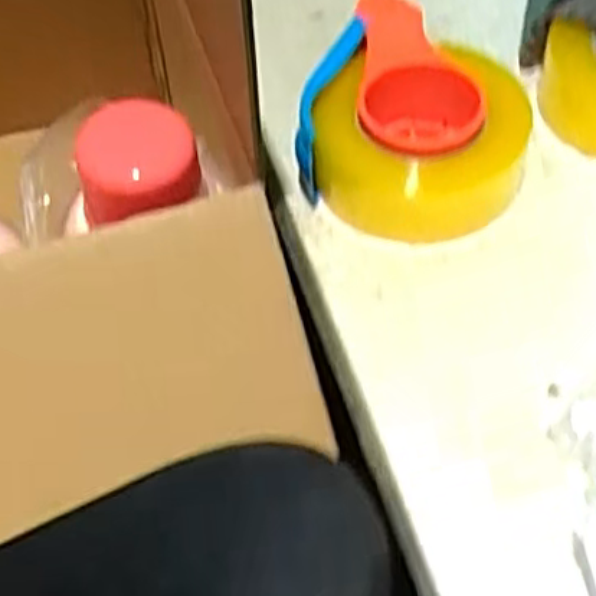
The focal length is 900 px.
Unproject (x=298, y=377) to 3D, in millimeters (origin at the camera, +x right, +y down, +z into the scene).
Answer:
(1, 48, 530)

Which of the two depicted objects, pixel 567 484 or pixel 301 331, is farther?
pixel 301 331

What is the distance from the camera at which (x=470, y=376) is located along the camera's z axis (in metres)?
0.50

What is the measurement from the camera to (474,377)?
49.7 cm

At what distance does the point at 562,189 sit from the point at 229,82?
516mm

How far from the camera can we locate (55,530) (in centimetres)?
42.9

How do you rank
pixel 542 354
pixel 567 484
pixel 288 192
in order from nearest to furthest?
1. pixel 567 484
2. pixel 542 354
3. pixel 288 192

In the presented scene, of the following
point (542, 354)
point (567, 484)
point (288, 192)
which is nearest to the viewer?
point (567, 484)

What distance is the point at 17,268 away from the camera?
1.652 feet

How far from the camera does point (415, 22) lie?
1.984ft

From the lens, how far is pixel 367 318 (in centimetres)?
52.2

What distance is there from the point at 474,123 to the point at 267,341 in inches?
7.01

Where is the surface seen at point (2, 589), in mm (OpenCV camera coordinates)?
(-141, 139, 421)

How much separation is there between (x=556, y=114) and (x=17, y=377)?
39.4 cm

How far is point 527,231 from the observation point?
56.7cm

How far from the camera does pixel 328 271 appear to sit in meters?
0.54

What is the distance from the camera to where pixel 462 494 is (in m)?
0.45

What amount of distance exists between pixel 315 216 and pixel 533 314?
144mm

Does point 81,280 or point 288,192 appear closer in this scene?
point 81,280

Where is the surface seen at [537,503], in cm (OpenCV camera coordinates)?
(12.1, 10.4, 44.7)

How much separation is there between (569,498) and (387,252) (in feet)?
0.61

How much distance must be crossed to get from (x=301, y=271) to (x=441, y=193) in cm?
9.5
